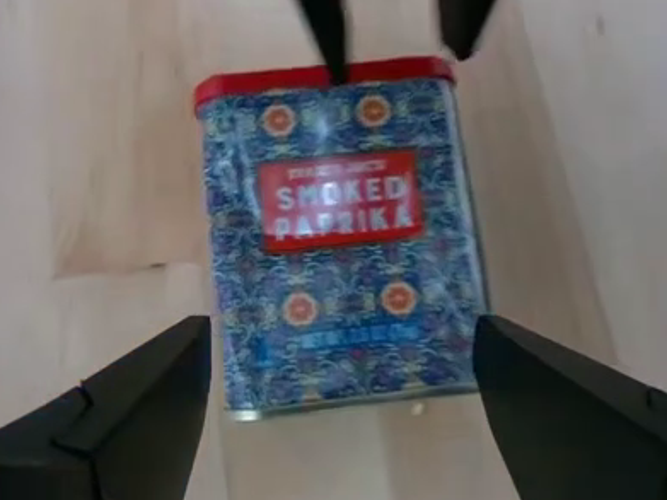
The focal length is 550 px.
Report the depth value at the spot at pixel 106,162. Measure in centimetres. 16.6
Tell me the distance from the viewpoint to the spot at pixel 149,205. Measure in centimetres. 16.5
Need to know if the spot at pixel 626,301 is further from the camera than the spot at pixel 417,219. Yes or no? yes
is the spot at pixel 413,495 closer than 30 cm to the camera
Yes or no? yes
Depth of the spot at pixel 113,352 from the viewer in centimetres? 15.7
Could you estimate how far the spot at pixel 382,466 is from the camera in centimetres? 16.1
